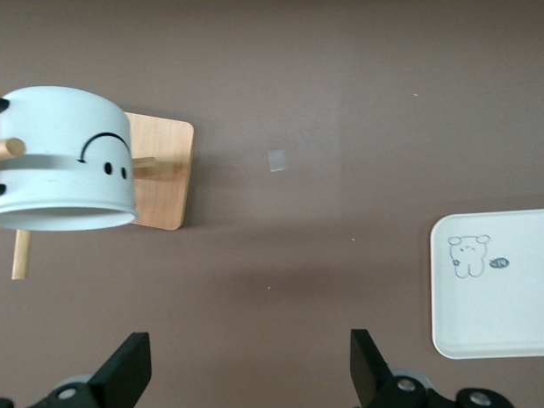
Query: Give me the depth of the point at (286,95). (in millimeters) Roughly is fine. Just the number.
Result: 490
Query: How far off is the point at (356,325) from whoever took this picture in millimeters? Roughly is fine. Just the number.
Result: 511
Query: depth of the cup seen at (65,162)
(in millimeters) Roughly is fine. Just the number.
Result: 219
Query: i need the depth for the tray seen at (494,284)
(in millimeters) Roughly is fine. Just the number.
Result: 495
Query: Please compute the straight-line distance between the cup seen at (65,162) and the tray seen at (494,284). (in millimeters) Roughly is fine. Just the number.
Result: 558
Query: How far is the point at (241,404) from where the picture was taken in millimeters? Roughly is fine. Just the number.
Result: 531
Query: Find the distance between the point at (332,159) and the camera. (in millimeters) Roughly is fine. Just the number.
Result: 494
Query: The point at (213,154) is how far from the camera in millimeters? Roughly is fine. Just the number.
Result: 501
